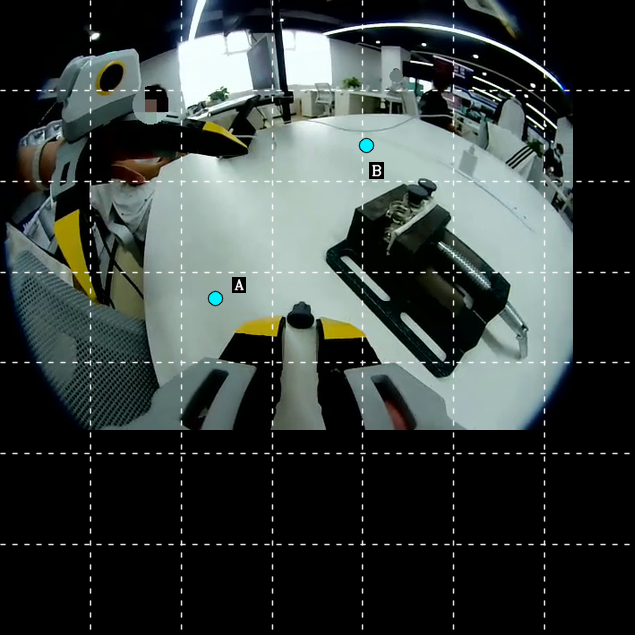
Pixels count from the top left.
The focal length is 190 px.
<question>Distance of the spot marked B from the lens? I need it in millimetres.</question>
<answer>I'd say 382 mm.</answer>
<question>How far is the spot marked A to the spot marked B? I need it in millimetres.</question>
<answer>Around 411 mm, point to point.</answer>
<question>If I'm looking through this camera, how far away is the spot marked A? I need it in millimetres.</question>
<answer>142 mm or so.</answer>
